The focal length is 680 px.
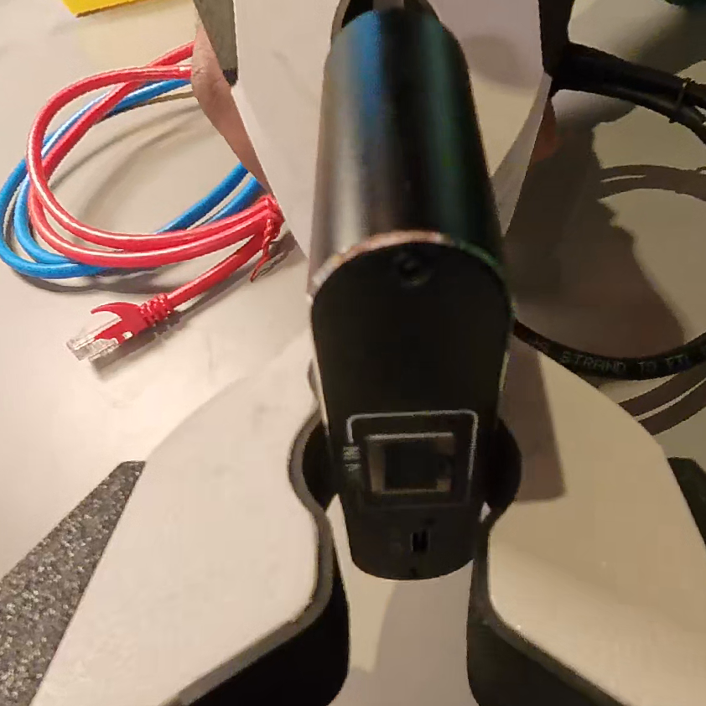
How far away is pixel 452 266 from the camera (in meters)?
0.065

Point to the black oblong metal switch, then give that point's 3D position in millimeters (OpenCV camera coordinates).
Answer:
[407, 198], at (6, -15, 67)

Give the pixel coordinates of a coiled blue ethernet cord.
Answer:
[38,233]

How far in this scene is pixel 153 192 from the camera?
33.2 cm

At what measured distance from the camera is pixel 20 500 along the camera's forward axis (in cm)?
23.6

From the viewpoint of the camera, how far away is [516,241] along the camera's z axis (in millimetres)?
243

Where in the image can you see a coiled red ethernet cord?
(142, 233)

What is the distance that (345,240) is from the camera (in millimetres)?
67

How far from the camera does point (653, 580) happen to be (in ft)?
0.235

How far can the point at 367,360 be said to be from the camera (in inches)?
2.91

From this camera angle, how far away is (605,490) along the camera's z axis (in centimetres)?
8.5
